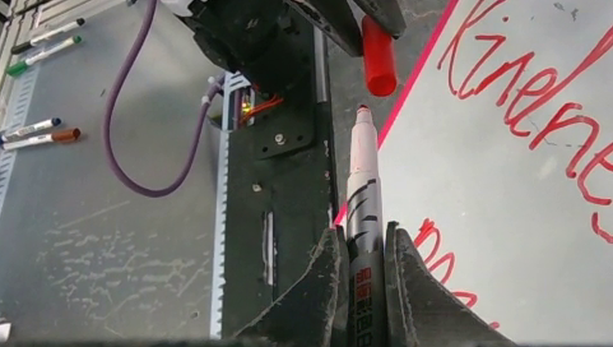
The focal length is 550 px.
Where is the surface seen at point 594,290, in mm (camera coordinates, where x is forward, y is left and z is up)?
(231, -129, -52)

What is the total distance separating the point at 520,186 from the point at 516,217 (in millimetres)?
16

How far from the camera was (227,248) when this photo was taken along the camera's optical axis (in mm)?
542

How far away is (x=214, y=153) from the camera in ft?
2.00

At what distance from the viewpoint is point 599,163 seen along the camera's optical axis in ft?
0.75

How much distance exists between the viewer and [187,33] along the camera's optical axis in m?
0.73

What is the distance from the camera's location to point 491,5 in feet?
0.92

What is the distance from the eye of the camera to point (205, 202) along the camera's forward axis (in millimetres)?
585

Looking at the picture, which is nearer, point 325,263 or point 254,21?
point 325,263

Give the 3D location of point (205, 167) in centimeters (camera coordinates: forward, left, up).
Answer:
(60.8, 10.5, 0.6)

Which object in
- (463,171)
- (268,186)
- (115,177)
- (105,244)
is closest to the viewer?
(463,171)

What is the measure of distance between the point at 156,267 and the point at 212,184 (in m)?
0.10

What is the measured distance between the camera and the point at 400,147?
0.35 metres

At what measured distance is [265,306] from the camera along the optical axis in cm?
49.0

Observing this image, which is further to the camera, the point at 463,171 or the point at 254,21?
the point at 254,21

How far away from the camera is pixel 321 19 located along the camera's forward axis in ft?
0.66

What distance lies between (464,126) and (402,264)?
0.21m

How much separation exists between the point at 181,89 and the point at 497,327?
1.672 feet

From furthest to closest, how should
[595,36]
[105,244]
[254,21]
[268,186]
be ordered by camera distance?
[105,244] → [268,186] → [254,21] → [595,36]

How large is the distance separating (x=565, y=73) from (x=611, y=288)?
0.10 m

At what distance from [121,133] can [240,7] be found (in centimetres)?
28.7

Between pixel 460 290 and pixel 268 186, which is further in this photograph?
pixel 268 186

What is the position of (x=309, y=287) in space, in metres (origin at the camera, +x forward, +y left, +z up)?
(0.099, -0.001, -0.020)
